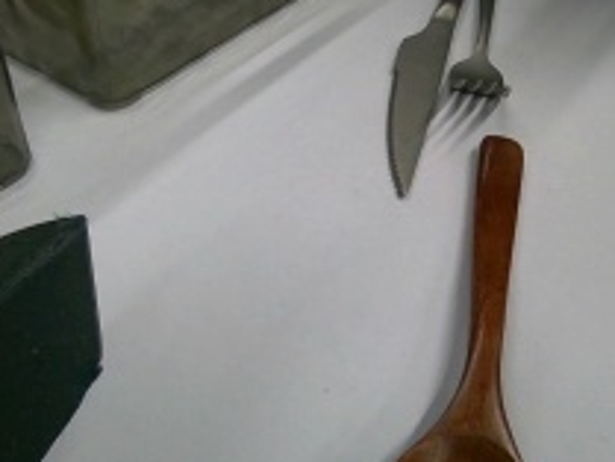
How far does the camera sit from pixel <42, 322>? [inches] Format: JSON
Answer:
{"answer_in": 3.0}
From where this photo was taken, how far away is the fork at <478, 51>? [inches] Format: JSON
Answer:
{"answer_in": 10.8}
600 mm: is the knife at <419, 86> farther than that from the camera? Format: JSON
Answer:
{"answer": false}
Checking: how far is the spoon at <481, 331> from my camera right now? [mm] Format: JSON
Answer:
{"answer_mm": 167}
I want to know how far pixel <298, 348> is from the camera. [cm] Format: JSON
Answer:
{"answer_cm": 17.3}
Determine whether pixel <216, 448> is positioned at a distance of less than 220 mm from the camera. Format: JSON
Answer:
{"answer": true}
